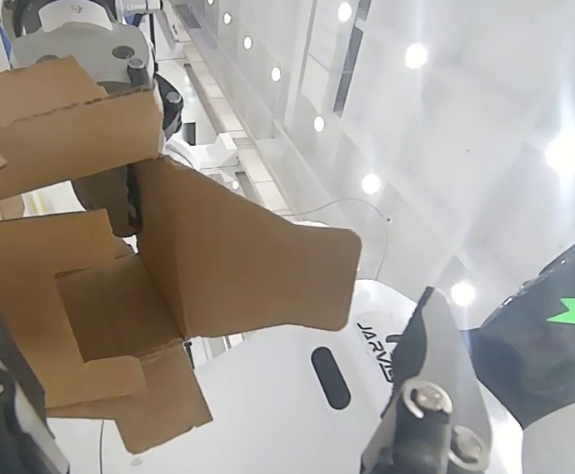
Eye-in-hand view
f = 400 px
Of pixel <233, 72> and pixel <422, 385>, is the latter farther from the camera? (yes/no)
No.

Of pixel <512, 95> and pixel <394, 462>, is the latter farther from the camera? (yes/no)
No.

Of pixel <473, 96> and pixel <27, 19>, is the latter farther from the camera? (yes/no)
No.

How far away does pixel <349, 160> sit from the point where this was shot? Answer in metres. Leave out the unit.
5.55

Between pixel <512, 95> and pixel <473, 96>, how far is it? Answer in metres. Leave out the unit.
0.35

